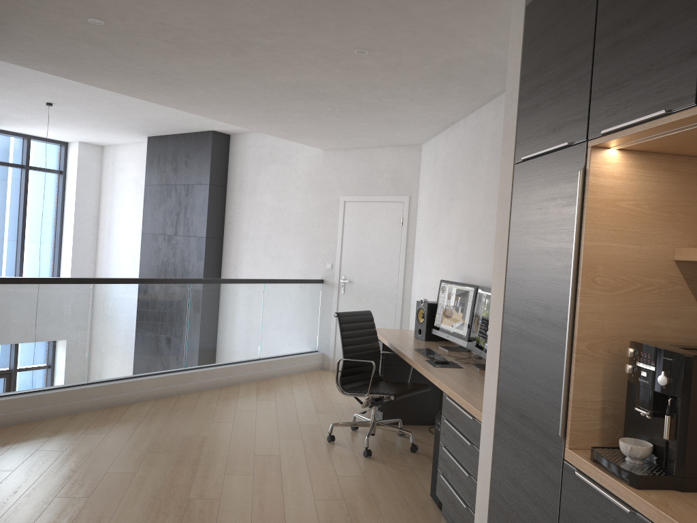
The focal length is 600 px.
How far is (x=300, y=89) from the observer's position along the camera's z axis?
4.70 meters

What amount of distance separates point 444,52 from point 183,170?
5.82 m

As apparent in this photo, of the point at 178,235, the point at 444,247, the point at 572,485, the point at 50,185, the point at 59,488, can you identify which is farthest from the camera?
the point at 50,185

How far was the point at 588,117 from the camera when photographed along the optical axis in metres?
2.06

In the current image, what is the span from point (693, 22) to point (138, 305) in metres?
4.86

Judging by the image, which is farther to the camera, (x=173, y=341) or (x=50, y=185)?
(x=50, y=185)

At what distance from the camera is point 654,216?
207 centimetres

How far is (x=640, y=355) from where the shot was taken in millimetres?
1863

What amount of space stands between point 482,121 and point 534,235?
2.64 m

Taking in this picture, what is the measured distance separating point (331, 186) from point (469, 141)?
8.72 feet

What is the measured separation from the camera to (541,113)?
95.1 inches

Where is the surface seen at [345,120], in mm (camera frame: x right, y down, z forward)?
(-29, -1332, 5694)

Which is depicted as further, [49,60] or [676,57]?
[49,60]

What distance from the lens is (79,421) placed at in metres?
4.70

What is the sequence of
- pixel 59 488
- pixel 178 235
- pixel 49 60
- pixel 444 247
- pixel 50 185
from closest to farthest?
pixel 59 488 < pixel 49 60 < pixel 444 247 < pixel 178 235 < pixel 50 185

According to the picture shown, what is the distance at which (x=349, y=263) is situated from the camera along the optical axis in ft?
23.7

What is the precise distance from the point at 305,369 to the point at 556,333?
5.25m

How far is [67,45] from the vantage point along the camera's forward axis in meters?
4.01

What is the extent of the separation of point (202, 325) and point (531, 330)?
426cm

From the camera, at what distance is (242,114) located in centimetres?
577

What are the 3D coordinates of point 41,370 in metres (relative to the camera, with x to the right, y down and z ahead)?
(-2.42, 0.86, 4.76)

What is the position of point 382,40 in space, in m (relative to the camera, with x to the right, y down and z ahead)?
(0.20, -1.28, 3.50)

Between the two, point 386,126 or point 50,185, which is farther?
point 50,185
